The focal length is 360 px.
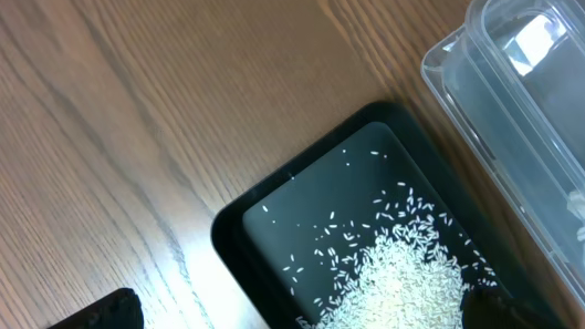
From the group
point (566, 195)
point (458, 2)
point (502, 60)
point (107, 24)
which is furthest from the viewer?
point (107, 24)

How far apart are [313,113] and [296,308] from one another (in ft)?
0.58

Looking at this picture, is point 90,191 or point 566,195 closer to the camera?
point 566,195

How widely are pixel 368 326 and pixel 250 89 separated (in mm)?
238

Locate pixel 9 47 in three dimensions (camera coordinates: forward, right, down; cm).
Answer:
(35.6, -27.6, -11.4)

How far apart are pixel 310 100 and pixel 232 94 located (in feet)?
0.23

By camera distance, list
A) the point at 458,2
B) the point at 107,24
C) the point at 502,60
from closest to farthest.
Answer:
1. the point at 502,60
2. the point at 458,2
3. the point at 107,24

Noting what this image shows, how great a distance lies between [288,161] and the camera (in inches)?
12.90

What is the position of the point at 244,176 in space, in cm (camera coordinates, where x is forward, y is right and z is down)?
(33.0, -4.3, 1.1)

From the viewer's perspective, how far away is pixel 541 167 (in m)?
0.29

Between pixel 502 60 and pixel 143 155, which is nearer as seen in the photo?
pixel 502 60

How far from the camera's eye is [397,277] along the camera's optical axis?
0.31m

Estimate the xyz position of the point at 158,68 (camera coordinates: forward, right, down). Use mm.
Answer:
(342, -126, -90)

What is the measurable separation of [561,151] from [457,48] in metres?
0.11

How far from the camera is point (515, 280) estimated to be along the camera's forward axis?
0.997 feet

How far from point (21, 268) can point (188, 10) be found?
0.965ft

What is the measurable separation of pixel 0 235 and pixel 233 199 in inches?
9.17

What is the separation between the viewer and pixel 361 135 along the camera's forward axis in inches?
12.63

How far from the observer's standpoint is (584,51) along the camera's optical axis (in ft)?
1.02

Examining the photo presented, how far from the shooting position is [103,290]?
335 millimetres

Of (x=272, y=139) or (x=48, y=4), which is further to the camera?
(x=48, y=4)

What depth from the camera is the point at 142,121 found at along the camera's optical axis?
34.1 cm

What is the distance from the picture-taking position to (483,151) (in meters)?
0.31
